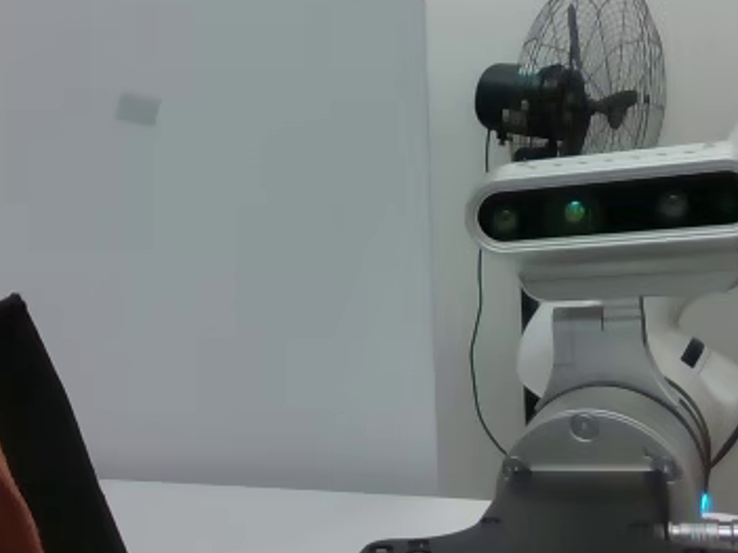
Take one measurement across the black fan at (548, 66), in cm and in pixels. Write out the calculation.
Physical span ≈ 32.3 cm
Edge pixels: (484, 74), (660, 54)
Apparent span = sqrt((660 - 484)^2 + (74 - 54)^2) = 177 px
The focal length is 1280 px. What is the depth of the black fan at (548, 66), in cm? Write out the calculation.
Distance = focal length * physical span / apparent span = 1280 * 32.3 / 177 = 233.6 cm
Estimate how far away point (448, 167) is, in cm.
250.2
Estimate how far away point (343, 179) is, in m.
0.849
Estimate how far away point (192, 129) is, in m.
0.868
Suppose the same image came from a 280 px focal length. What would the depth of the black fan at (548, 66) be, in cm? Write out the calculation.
Distance = focal length * physical span / apparent span = 280 * 32.3 / 177 = 51.1 cm
